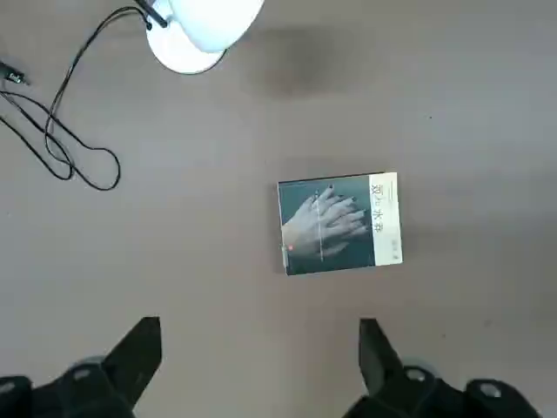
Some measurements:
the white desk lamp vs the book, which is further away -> The book.
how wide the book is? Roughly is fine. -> Approx. 0.21 meters.
